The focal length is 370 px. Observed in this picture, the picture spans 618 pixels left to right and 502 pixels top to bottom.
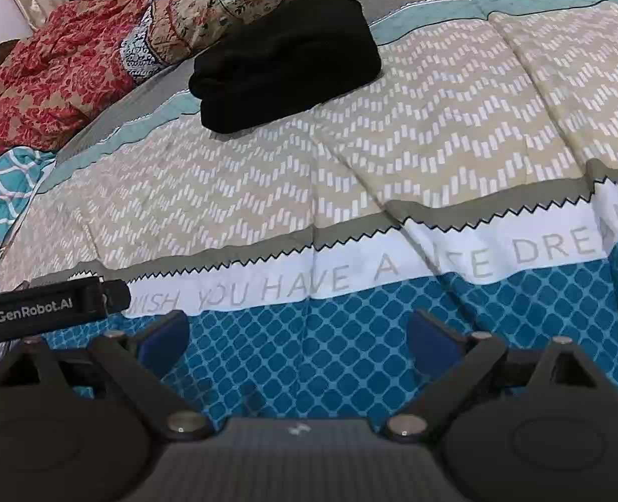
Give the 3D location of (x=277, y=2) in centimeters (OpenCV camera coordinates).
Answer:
(-5.5, -46.0, 58.0)

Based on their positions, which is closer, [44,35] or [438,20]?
[438,20]

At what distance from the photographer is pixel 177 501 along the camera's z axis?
0.131ft

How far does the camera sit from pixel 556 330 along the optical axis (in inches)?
5.70

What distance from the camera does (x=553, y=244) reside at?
16.8 centimetres

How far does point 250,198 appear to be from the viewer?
1.031ft

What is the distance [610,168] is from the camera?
0.167 m

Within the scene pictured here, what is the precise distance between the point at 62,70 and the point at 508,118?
3.340 ft

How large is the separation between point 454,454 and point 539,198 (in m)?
0.187

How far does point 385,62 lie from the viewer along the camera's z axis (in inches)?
13.84

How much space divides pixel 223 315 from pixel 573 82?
1.061 feet

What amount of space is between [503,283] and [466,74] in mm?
200

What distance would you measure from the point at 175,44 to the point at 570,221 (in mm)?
721

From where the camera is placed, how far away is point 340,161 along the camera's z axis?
0.288 meters

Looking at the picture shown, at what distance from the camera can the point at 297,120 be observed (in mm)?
360

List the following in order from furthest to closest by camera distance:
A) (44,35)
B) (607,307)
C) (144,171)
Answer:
(44,35) → (144,171) → (607,307)

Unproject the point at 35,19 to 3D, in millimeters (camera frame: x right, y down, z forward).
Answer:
(-1130, -943, 1002)

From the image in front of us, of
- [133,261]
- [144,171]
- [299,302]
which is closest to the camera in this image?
[299,302]

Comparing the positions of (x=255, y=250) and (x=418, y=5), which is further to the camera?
(x=418, y=5)

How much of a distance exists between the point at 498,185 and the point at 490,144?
0.036m

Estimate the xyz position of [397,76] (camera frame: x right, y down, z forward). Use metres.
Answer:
(0.086, -0.166, 0.323)

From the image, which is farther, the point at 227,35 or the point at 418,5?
the point at 227,35

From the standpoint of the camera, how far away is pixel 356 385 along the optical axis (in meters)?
0.176
